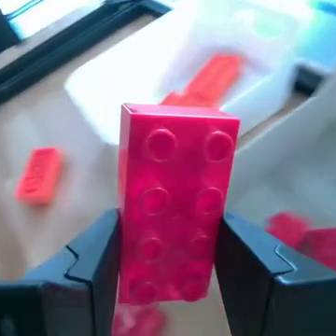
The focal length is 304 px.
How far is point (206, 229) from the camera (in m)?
0.093
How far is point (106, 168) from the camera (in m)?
0.336
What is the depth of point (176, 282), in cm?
9.7
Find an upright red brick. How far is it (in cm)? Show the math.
Pixel: (175, 200)
Opposite edges: (120, 203), (223, 209)
Size in the image = sqrt((223 - 120)**2 + (209 - 203)**2) = 103 px
Physical size ~ 3.1 cm
Distance from the camera = focal length * physical size / size in the image = 304 * 3.1 / 103 = 9.1 cm
